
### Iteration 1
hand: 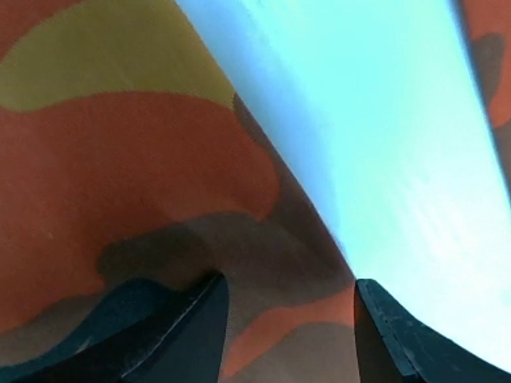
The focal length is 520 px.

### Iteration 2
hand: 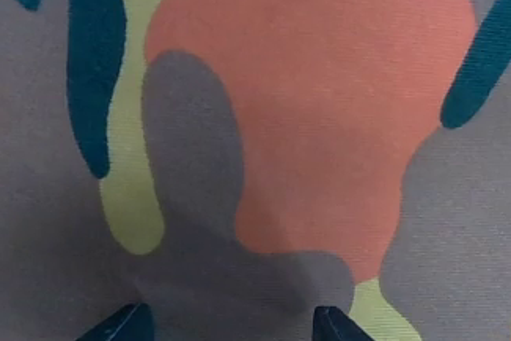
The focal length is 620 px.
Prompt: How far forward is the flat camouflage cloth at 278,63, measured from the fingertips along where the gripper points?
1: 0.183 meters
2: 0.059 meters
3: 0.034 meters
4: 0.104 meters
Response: 3

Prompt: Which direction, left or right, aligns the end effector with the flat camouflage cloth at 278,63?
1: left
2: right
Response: 2

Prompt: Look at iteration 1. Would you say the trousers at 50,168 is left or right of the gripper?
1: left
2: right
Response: 1

